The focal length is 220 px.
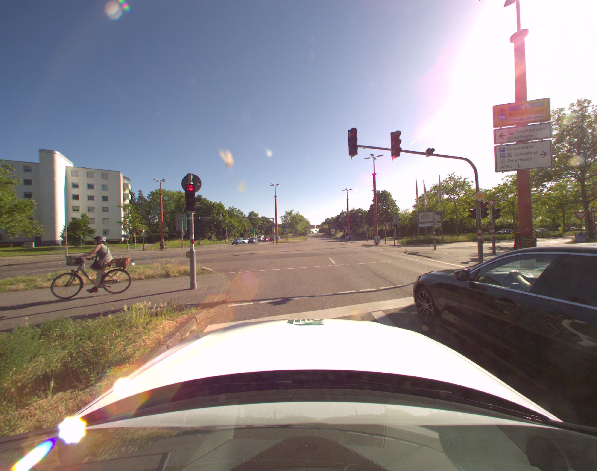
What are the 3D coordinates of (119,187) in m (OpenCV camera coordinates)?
(-46.80, -11.79, 57.13)

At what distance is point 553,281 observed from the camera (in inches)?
74.4

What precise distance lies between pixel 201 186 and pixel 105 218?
2623 inches

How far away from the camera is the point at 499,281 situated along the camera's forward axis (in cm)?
270

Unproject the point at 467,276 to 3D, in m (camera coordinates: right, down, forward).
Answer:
(2.18, 0.56, 2.94)

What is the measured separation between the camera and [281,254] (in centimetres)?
1840

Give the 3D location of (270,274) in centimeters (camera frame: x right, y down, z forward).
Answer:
(-131, 164, 915)

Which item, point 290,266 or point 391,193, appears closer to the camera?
point 290,266

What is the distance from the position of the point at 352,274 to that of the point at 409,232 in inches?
2518

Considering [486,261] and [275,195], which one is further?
[275,195]

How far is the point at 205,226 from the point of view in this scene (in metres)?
63.0

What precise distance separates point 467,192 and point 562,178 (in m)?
9.91

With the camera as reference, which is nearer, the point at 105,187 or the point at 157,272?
the point at 157,272

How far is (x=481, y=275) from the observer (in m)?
2.84

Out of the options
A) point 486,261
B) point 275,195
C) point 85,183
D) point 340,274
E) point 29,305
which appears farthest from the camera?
point 85,183

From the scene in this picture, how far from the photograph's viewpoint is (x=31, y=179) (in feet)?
161

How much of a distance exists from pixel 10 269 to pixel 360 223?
70.7 metres

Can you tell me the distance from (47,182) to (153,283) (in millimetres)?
64322

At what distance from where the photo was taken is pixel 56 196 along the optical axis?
48.3m

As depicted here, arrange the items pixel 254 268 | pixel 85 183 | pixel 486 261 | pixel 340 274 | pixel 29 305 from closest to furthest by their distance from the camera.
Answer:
pixel 486 261 → pixel 29 305 → pixel 340 274 → pixel 254 268 → pixel 85 183

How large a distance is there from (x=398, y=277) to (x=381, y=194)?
204 ft

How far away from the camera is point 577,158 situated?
21.7 meters

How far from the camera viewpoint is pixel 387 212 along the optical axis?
62.0 m
